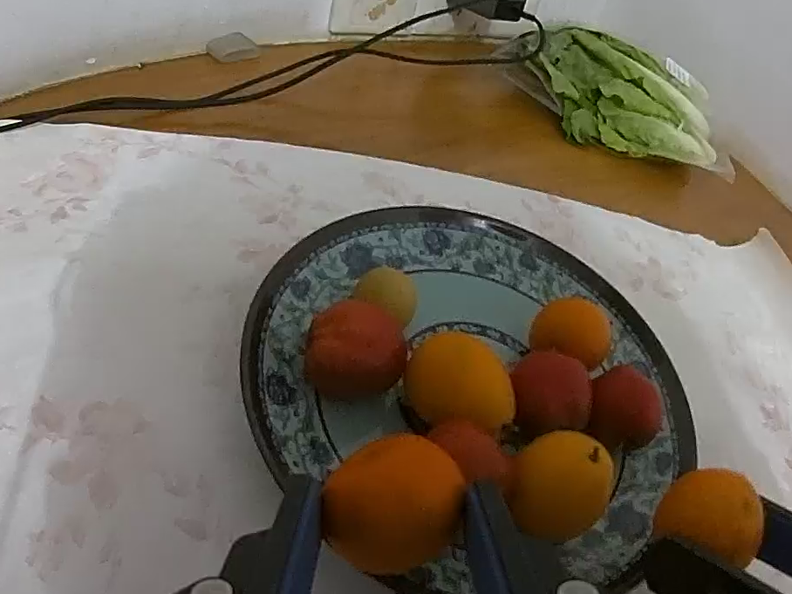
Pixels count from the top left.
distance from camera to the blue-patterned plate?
about 9.2 inches

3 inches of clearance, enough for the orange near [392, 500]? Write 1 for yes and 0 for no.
1

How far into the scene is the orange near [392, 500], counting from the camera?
about 4.5 inches

